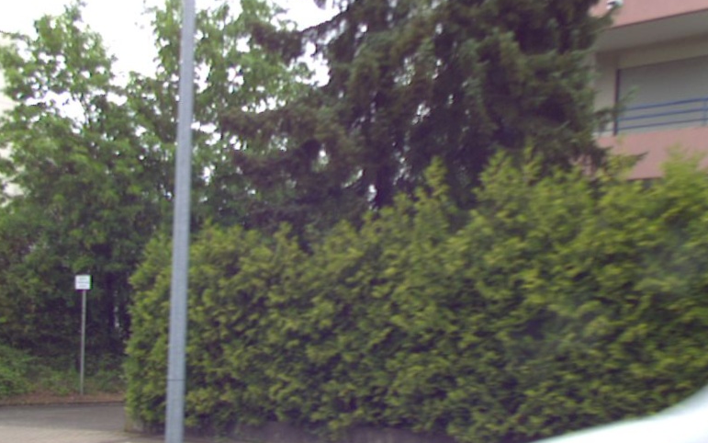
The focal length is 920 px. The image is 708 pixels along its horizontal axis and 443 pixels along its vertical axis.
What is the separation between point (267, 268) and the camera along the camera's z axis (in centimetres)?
1216

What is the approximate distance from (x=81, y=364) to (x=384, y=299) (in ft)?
40.9

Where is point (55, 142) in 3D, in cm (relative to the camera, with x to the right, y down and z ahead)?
(-682, -176, 2070)

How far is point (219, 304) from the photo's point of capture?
12.6m

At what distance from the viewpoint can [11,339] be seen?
2045cm

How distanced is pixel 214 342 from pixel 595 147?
21.9 ft

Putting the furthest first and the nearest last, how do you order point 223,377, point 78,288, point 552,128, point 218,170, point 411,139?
point 218,170 > point 78,288 > point 411,139 > point 552,128 > point 223,377

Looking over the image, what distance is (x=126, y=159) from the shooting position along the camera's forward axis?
25371 millimetres

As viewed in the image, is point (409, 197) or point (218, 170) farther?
point (218, 170)

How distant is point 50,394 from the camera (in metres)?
19.7

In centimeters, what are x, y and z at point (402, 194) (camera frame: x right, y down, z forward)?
(60, -32, 1172)

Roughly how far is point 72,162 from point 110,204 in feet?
4.24

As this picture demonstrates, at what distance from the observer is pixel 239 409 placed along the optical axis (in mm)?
12309

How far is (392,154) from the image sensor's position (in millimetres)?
13224

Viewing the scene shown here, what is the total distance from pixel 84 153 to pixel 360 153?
10313mm

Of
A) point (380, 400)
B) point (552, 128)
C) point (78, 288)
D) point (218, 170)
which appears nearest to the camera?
point (380, 400)

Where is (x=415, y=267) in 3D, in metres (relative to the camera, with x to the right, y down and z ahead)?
(0.72, 0.54, 11.00)

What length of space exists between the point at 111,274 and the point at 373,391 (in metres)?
11.2

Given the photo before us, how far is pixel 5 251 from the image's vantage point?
67.2ft

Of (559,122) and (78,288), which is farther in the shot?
(78,288)

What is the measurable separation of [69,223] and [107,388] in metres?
3.86

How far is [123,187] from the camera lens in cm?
2135

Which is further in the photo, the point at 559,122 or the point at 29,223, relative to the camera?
the point at 29,223
